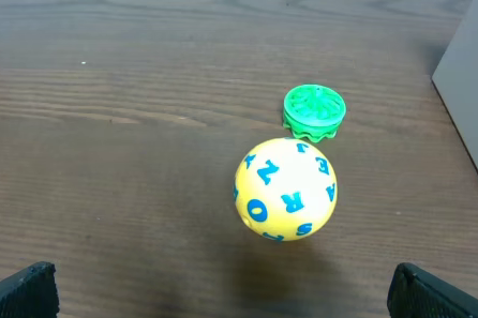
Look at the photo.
Please say if the green disc toy is on the left or right of the tool.
a) left b) right
b)
How far ahead along the tool axis is the green disc toy from the TCP?
a) 132.8 cm b) 38.8 cm c) 71.8 cm d) 21.0 cm
d)
